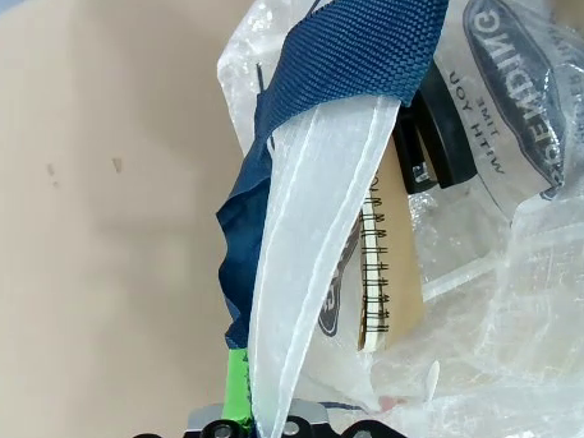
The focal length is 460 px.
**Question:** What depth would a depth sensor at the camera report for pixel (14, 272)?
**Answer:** Somewhere near 33.9 cm.

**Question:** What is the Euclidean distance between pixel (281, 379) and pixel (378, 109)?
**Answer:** Estimated: 7.2 cm.

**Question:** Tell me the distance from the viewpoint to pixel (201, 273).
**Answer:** It's roughly 35.7 cm from the lens.

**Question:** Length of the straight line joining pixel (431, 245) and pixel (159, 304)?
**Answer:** That's roughly 22.9 cm.

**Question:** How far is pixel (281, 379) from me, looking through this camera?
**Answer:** Somewhere near 11.1 cm.

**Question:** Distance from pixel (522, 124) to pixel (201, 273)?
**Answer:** 25.7 cm

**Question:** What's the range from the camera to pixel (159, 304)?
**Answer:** The depth is 35.2 cm.

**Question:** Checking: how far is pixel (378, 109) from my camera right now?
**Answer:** Estimated at 11.3 cm.

